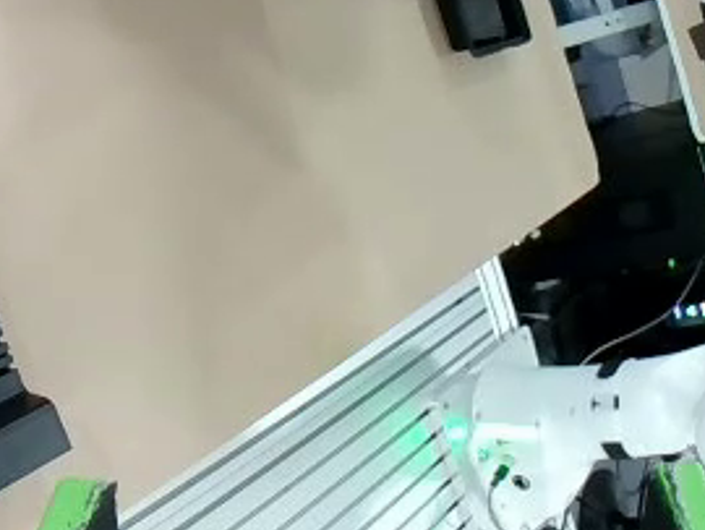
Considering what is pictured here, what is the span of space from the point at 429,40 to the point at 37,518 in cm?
59.6

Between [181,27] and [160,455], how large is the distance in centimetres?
30.1

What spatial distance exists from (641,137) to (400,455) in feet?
4.534

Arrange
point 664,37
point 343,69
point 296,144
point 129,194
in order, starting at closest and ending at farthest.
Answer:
point 129,194 < point 296,144 < point 343,69 < point 664,37

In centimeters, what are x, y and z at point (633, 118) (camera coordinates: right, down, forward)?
(67.8, -35.1, 220.3)

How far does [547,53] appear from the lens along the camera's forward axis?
1.104 meters

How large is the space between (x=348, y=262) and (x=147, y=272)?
204 mm

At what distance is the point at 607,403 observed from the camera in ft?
3.324

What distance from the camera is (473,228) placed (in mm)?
917

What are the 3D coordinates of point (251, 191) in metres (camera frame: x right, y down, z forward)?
(-0.074, -0.054, 0.695)

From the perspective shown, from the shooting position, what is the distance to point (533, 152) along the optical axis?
103.4 centimetres

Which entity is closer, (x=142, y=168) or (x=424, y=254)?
(x=142, y=168)

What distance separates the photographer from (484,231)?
0.929 m

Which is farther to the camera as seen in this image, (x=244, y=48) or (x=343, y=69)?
(x=343, y=69)

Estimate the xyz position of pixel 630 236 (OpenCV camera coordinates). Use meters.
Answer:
(0.674, -0.067, 2.232)

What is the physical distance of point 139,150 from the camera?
61.6 cm

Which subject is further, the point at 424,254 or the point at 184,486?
the point at 424,254

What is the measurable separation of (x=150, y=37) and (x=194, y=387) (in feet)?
0.792

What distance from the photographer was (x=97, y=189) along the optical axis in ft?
1.924

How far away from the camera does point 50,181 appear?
560 mm

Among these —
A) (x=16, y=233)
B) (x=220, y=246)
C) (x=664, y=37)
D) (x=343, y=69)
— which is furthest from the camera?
(x=664, y=37)

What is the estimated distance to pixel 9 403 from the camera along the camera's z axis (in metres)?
0.486

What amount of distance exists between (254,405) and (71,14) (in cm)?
29.7
